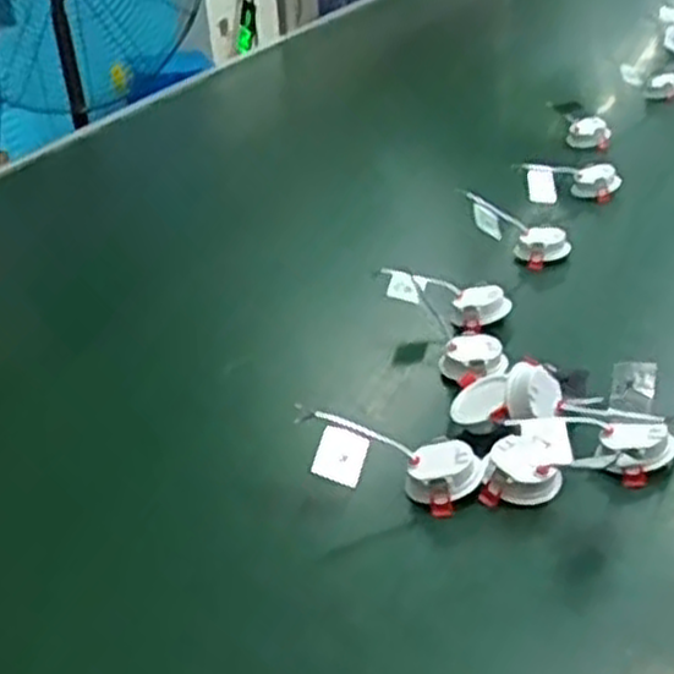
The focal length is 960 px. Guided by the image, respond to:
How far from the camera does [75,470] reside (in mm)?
1007

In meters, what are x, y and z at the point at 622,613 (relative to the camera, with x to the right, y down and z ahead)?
(0.217, 0.210, 0.707)

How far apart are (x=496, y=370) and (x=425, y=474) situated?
210mm

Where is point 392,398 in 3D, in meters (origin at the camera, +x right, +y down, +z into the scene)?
(0.058, 0.065, 1.009)

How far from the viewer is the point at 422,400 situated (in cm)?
101.0

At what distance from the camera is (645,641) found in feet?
2.24

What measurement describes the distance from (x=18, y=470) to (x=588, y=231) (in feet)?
2.67

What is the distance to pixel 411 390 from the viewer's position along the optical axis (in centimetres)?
103.8

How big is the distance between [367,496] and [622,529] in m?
0.22

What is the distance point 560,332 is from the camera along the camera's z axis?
1.27 meters

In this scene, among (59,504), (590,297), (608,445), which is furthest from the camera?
(590,297)

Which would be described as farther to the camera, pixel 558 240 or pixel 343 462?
pixel 558 240

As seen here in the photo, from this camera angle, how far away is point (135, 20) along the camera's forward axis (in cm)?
241.9

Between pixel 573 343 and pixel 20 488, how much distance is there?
712mm

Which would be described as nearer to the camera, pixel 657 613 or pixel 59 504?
pixel 657 613

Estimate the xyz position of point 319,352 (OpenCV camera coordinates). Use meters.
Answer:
(-0.021, 0.021, 1.236)

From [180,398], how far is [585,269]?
57.5cm

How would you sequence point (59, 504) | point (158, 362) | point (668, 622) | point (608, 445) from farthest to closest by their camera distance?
point (158, 362), point (59, 504), point (608, 445), point (668, 622)

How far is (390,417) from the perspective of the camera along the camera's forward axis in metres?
0.96

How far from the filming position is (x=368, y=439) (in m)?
0.86

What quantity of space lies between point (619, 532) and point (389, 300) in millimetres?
488

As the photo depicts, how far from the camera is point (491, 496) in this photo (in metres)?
0.84

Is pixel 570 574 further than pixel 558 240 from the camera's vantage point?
No
